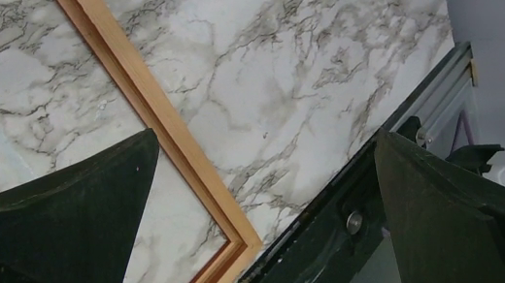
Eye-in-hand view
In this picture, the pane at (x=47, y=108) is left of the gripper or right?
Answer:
Left
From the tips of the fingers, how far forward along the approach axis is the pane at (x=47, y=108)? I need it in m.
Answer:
0.070 meters
